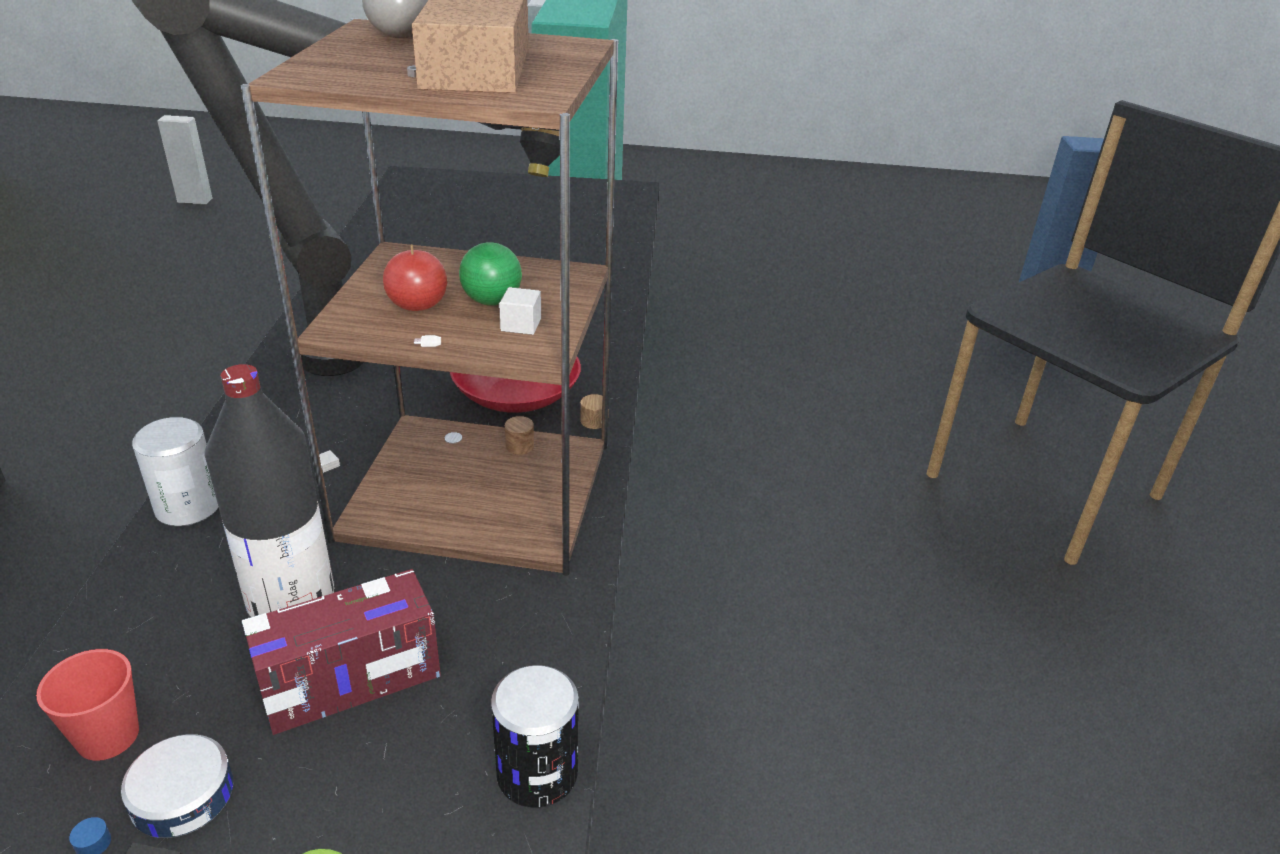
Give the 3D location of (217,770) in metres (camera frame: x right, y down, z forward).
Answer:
(-0.366, 0.298, 0.853)

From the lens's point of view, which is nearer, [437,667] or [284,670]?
[284,670]

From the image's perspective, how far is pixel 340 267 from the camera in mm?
1348

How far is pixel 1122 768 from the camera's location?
1.750 m

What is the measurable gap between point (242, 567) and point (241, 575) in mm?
15

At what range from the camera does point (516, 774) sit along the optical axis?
847mm

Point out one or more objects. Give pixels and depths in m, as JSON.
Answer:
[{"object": "ball", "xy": [489, 273], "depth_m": 1.022}, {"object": "cylinder", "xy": [519, 435], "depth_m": 1.253}]

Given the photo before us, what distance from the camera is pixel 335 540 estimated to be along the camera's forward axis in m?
1.143

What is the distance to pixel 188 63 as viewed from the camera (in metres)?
1.140

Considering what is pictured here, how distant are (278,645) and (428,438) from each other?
439mm

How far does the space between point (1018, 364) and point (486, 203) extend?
170.3 centimetres

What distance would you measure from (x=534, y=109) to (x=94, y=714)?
0.642 meters

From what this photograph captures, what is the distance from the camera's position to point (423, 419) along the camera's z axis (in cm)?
132.6

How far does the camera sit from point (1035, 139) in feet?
13.277

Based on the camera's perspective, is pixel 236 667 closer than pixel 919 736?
Yes

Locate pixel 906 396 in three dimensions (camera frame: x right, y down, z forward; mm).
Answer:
(734, -84, 2708)

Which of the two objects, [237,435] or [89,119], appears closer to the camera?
[237,435]

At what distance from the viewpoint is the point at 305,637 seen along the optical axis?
0.906 meters
